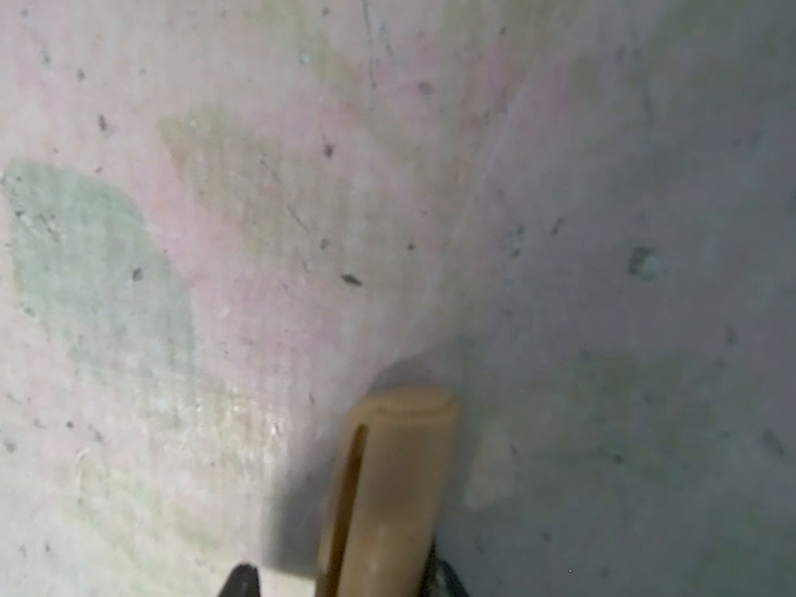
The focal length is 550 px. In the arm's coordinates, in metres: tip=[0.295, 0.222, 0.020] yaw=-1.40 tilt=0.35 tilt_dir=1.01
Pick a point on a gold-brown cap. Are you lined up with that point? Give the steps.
Gold-brown cap: pixel (382, 529)
Where the gripper would land: (327, 591)
Offset right in the picture ≈ 0.010 m
Offset up in the picture ≈ 0.015 m
Picture right, in the arm's axes = (cos(yaw), sin(yaw)) = (cos(-1.40), sin(-1.40)) = (0.170, -0.985)
Picture up, in the arm's axes = (-sin(yaw), cos(yaw)) = (0.985, 0.170)
Move = offset right × picture right + offset up × picture up = 0.010 × (0.170, -0.985) + 0.015 × (0.985, 0.170) = (0.016, -0.007) m
Target = tip + move = (0.295, 0.222) + (0.016, -0.007) = (0.311, 0.215) m
Distance to move = √(0.016² + (-0.007)²) = 0.017 m
Lined up (within 0.02 m)? 0.017 < 0.02, so yes
